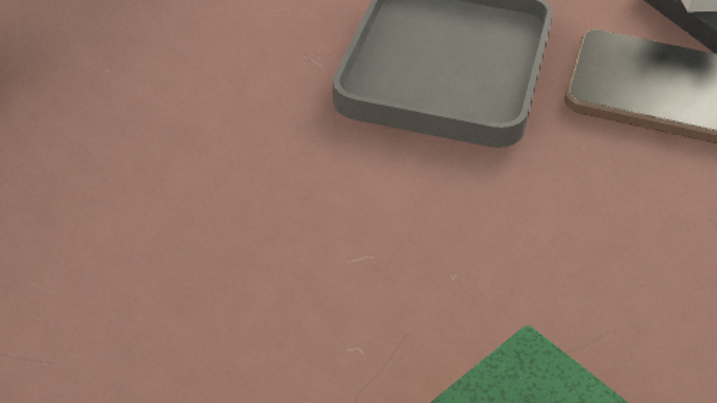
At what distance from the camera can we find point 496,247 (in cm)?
43.4

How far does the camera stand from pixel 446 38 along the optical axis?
21.36 inches

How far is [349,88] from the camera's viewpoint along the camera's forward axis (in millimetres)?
509

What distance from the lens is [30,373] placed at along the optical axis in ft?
1.259

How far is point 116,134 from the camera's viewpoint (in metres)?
0.485

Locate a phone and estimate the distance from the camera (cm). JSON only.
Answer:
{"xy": [711, 98], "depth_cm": 50.0}

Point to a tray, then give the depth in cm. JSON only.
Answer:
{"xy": [445, 59], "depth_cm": 52.8}

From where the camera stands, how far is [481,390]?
0.339 metres

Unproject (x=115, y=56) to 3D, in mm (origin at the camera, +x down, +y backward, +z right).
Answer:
(-78, -530, -131)

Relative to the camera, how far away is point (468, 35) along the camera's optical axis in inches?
21.45

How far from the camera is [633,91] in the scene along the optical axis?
0.503m

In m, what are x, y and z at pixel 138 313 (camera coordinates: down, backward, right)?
(0.047, -0.405, -0.092)
